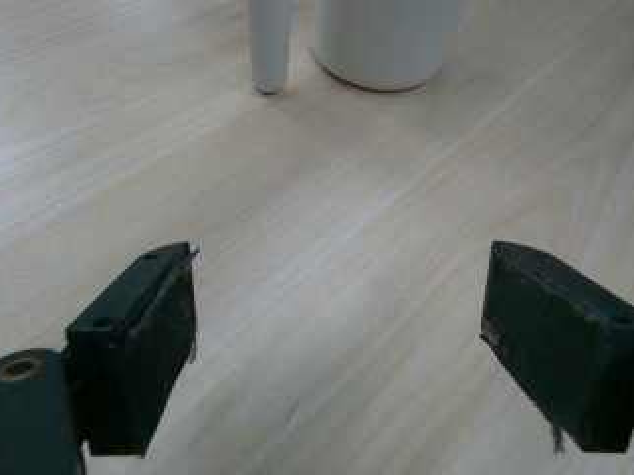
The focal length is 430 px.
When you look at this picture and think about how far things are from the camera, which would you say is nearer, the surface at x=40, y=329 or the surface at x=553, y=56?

The surface at x=40, y=329.

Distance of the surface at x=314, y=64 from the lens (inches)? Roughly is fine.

Around 9 inches.

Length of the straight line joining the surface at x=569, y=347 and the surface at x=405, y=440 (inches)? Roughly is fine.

They're about 3 inches apart.

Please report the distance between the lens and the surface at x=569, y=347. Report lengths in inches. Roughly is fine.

It's roughly 3 inches from the lens.

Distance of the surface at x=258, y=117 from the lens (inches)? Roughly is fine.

8 inches or so.

